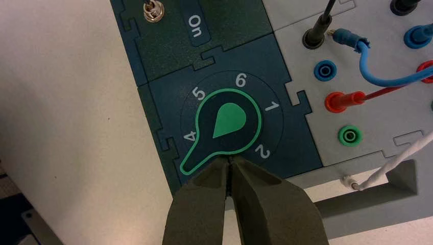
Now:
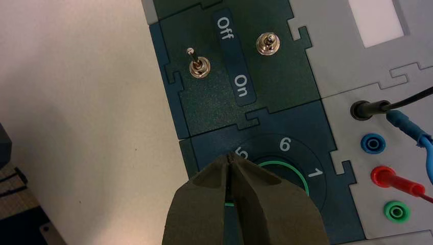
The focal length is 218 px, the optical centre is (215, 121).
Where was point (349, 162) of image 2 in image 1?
[304, 91]
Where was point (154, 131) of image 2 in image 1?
[126, 98]
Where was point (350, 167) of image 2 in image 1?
[304, 97]
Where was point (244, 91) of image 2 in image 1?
[198, 31]
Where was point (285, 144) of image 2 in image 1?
[240, 80]
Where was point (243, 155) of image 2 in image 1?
[200, 95]
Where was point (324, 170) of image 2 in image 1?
[280, 103]
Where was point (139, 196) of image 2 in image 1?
[114, 165]
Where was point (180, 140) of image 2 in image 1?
[139, 87]
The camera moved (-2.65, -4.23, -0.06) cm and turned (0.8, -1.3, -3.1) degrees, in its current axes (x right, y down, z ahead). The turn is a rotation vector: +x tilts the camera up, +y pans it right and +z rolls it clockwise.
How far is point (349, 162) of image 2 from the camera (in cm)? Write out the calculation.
Match in image 1: (304, 91)
Lens distortion: small
Without the rotation = (304, 91) rotated by (-0.8, 1.3, 3.1) degrees = (311, 99)
Shift in y = 99 − 162 = -63 px
Pixels from centre = 99 − 121 = -22 px
Depth = (focal length × move down − pixels from centre × move ahead) ÷ shift = (218 × (-4.23) − (-22) × (-0.06)) ÷ (-63) = (-922.14 − 1.32) ÷ (-63) = -923.46 ÷ (-63) = 14.7 cm
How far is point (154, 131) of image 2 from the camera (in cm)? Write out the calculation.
Match in image 1: (126, 98)
Lens distortion: small
Without the rotation = (126, 98) rotated by (-0.8, 1.3, 3.1) degrees = (133, 97)
Shift in y = 97 − 131 = -34 px
Pixels from centre = 97 − 121 = -24 px
Depth = (focal length × move down − pixels from centre × move ahead) ÷ shift = (218 × (-4.23) − (-24) × (-0.06)) ÷ (-34) = (-922.14 − 1.44) ÷ (-34) = -923.58 ÷ (-34) = 27.2 cm
